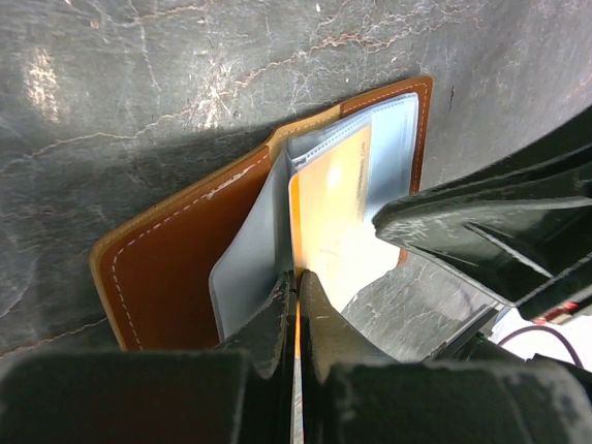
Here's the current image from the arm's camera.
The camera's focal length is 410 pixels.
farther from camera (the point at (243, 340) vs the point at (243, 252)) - the point at (243, 252)
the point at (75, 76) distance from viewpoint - 8.5 cm
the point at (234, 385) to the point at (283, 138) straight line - 10.5 cm
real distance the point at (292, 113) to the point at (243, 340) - 7.9 cm
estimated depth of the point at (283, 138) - 13.0 cm
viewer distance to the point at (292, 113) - 13.4 cm
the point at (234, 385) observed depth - 3.3 cm
